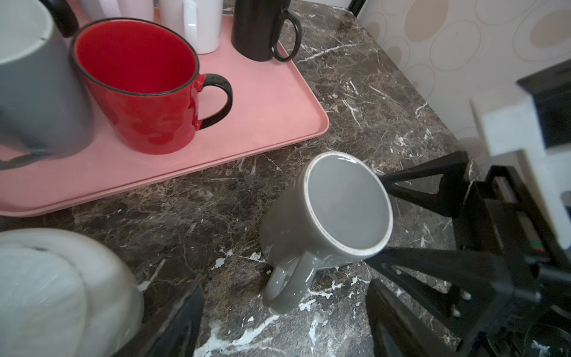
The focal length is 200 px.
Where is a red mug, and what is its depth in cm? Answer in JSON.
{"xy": [135, 62], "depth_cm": 19.6}
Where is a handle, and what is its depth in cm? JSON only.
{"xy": [300, 278], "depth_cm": 13.4}
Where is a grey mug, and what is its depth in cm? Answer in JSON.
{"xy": [310, 222], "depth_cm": 12.6}
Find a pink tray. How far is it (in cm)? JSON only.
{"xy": [276, 117], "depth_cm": 31.0}
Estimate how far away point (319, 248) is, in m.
0.131
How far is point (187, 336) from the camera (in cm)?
8.2
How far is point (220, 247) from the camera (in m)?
0.205
